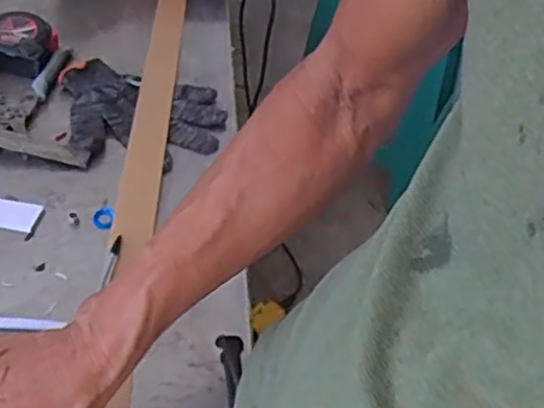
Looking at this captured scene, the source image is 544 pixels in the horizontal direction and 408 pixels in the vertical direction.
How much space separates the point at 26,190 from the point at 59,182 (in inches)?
1.29

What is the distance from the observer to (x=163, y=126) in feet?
2.41

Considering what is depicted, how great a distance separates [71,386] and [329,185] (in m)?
0.20

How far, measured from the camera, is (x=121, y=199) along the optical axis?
2.142ft

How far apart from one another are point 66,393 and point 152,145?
34.1cm

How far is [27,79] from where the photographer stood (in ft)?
2.48

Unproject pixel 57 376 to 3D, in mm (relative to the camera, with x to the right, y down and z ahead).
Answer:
(-130, 103, 421)

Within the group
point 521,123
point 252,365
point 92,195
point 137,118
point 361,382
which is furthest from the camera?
point 137,118

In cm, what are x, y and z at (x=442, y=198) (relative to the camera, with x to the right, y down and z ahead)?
(7.9, -0.4, 32.7)

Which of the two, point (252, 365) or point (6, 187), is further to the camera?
point (6, 187)

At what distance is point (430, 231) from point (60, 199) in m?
0.43

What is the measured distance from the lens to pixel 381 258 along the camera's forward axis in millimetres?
321

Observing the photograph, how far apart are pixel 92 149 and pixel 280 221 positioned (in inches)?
12.22

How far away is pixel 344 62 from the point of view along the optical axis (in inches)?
16.03

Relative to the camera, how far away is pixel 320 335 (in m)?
0.35

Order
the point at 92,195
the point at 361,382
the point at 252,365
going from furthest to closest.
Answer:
1. the point at 92,195
2. the point at 252,365
3. the point at 361,382

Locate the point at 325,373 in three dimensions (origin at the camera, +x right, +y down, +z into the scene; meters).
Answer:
(0.023, 0.074, 0.322)

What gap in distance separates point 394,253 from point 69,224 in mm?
400

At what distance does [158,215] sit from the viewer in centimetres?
65.4

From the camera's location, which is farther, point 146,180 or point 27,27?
point 27,27

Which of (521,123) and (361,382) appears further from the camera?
(361,382)

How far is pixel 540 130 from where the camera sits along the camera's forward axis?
0.763 ft

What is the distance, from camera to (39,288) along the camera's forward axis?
0.59 m
